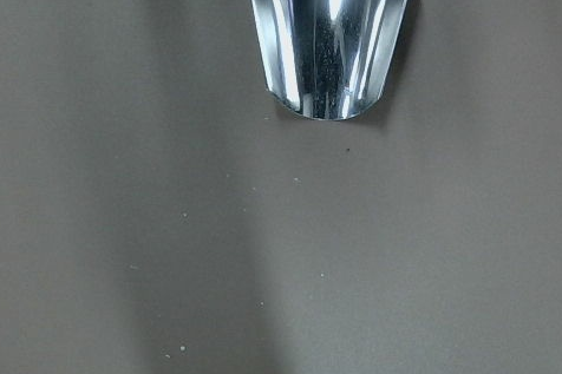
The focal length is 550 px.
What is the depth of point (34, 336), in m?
0.36
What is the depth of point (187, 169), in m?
0.35
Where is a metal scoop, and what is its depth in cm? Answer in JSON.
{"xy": [331, 20], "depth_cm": 32.1}
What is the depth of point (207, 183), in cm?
35.0
